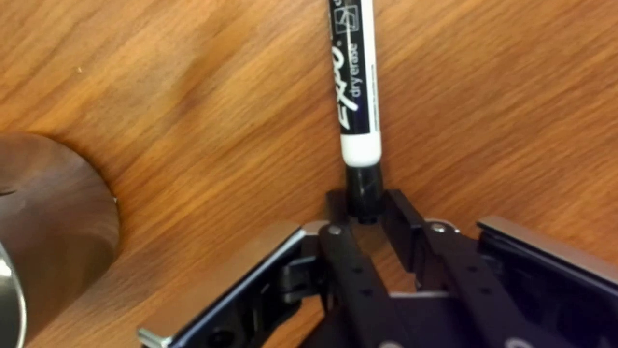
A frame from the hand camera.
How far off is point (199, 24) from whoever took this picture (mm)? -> 159
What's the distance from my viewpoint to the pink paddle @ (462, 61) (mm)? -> Not found
